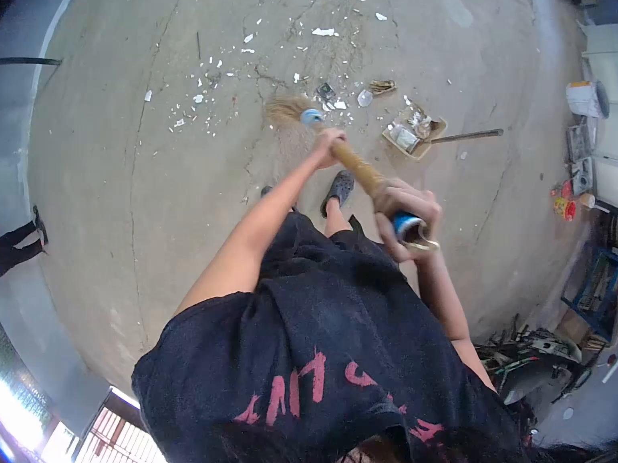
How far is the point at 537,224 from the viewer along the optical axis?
1254 millimetres

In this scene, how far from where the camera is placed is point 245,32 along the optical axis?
930 mm

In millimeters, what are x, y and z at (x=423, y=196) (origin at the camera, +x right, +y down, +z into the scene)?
(119, -37, 237)

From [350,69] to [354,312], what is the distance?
1.17 m

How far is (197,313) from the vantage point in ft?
0.53

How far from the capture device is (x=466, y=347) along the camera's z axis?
0.28 m

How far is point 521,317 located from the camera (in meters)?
1.42

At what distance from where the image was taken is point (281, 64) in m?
0.99

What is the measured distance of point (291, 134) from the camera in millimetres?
1118

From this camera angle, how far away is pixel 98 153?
1.13m

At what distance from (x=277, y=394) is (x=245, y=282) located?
146 mm

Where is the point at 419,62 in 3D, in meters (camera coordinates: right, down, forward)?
(0.562, -0.868, 0.945)

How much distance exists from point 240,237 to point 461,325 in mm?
350

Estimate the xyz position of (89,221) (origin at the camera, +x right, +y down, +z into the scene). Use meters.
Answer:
(-1.638, -0.070, 1.287)

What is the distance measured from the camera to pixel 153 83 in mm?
1000

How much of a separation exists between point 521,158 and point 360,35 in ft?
4.01
